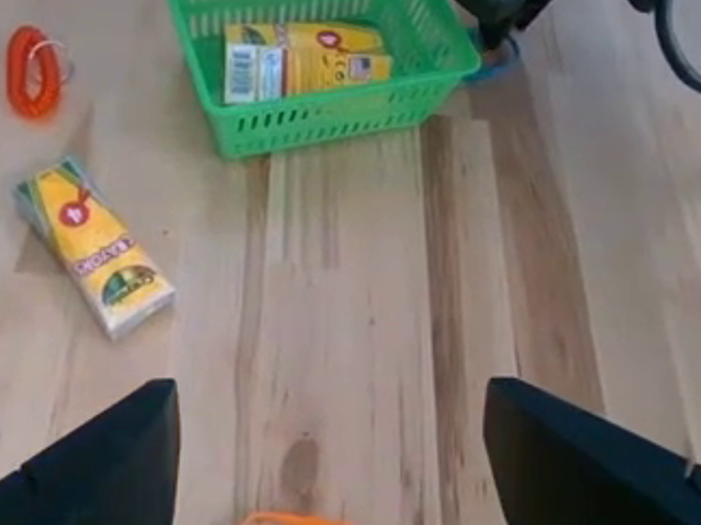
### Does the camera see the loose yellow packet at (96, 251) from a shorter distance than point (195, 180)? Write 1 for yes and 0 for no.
1

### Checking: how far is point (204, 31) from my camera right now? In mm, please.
417 millimeters, roughly.

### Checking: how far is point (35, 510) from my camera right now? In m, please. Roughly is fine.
That's 0.06 meters.

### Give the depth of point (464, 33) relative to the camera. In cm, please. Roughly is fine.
Somewhere near 39 centimeters.

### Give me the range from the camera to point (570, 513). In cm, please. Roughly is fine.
8 centimeters from the camera.

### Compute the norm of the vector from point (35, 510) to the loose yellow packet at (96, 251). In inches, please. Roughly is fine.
About 11 inches.

